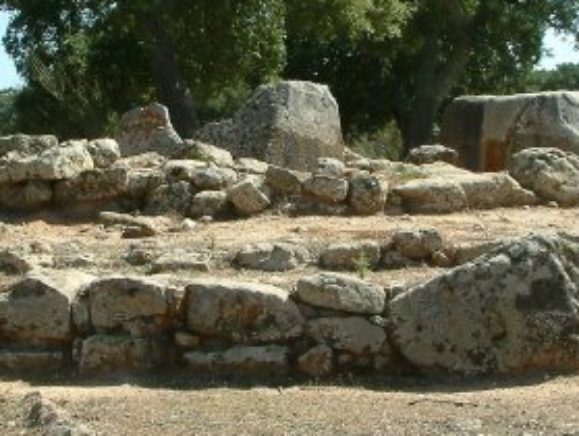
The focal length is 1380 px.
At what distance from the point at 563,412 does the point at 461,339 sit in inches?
42.5

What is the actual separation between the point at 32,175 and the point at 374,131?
25.6 metres

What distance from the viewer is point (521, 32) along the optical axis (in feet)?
111

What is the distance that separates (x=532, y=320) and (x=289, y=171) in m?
5.78

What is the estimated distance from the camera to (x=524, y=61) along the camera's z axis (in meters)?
35.2

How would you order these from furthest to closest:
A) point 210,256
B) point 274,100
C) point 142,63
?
1. point 142,63
2. point 274,100
3. point 210,256

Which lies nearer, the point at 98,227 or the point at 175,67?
the point at 98,227

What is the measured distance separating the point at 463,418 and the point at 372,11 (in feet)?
62.5

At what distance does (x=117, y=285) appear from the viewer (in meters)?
8.73

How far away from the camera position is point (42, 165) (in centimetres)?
1353

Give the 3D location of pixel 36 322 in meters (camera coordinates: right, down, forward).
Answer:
(-1.62, 0.67, 8.80)

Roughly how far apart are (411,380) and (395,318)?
1.32ft

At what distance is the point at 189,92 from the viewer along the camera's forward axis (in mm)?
27419

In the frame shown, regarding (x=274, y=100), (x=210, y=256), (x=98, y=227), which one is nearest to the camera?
(x=210, y=256)

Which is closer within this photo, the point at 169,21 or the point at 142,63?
the point at 169,21

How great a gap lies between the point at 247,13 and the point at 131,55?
4.58 meters

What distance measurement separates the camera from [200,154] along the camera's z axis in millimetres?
15130

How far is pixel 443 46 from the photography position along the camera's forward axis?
34.6 m

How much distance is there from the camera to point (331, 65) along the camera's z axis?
124ft

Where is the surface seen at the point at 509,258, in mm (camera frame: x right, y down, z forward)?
(1366, 252, 8542)

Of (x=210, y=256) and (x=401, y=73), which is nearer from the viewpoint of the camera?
(x=210, y=256)

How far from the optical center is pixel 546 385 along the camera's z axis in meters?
8.33

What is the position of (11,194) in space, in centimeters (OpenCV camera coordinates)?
(-275, -24, 1368)
